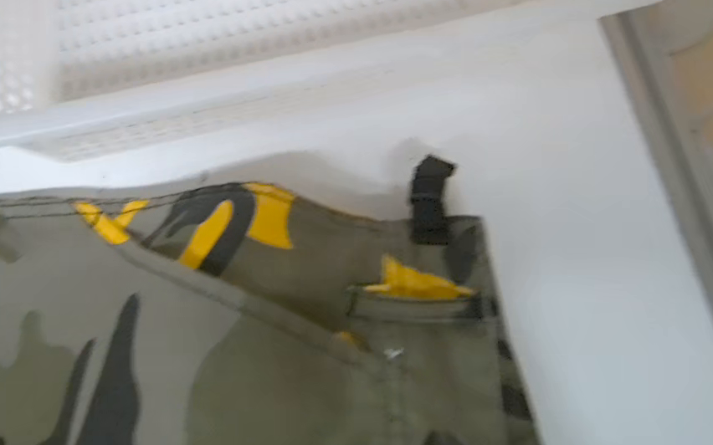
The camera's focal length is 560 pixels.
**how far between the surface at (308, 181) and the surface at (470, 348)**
4.5in

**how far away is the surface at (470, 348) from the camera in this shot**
10.1in

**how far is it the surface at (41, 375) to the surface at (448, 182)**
8.9in

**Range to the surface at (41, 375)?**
9.6in

